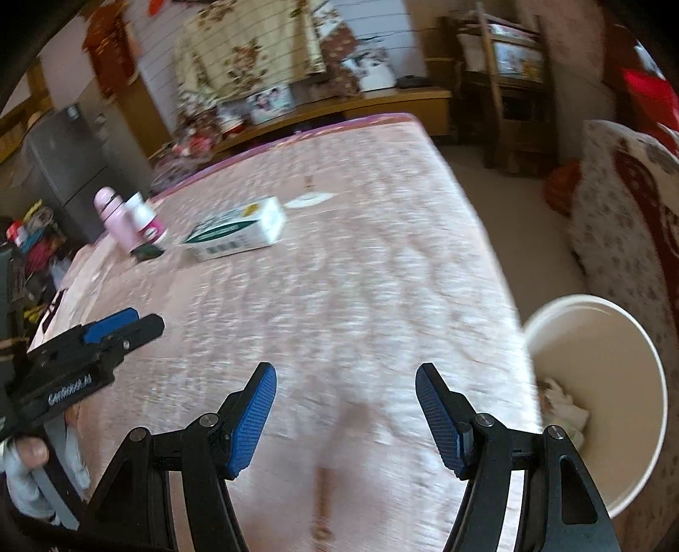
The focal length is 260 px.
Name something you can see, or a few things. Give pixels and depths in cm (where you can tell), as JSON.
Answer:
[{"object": "sofa", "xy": [628, 212]}, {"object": "flat white scrap", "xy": [310, 200], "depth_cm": 32.0}, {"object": "wooden shelf", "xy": [505, 85]}, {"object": "white bin", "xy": [615, 382]}]

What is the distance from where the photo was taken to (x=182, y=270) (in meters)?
0.31

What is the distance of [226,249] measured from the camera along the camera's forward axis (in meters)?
0.28

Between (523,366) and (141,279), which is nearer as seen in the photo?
(523,366)

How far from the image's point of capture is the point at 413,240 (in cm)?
22.6

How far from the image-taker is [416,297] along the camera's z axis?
188mm

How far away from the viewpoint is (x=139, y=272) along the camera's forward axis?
13.96 inches

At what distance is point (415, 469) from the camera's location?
117 mm

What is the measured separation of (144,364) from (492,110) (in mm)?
1424

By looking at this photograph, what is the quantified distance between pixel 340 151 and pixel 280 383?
406 mm

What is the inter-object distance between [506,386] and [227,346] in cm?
21.0

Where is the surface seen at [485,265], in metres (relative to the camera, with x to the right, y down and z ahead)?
(0.116, -0.029, 0.188)

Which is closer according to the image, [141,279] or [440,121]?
[141,279]

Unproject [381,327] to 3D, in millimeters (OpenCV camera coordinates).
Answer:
(27, 18, 180)

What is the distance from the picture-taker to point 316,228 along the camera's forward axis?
0.900ft

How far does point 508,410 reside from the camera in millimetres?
120

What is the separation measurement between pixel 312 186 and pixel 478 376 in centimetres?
31.9

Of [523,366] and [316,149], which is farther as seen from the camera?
[316,149]
